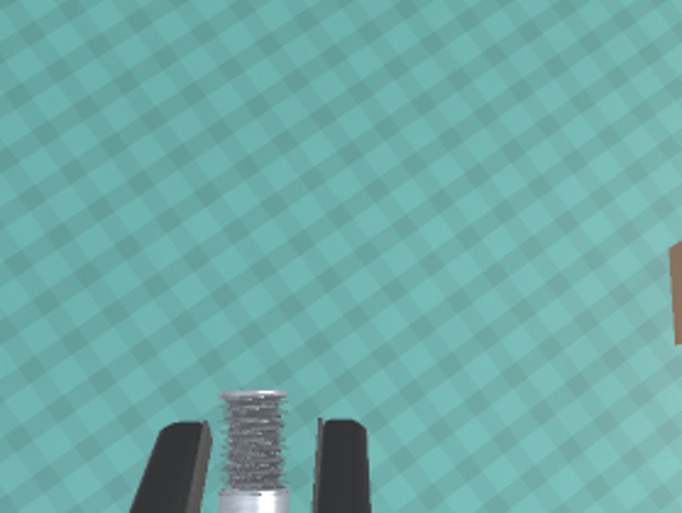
Camera distance of the point at (182, 279)? No need to be exact. Reply in plain English. Answer: Roughly 0.29 meters from the viewpoint.
I want to know how far the point at (182, 279) is from the point at (409, 81). No need to be exact. Reply in plain English. Answer: 0.10 meters or so.
How far away from the viewer does the point at (257, 228) sit? No need to be exact. Reply in plain English. Answer: 0.29 meters from the camera.
distance camera the point at (182, 223)
No need to be exact. Reply in plain English. Answer: Close to 0.29 meters.
What is the Euclidean distance between the point at (619, 401) and the point at (257, 228)? No need to be exact. Reply in plain English. Answer: Looks like 0.13 meters.
Give me the depth of the point at (40, 458). No need to be exact. Reply in plain English. Answer: 0.27 meters or so.
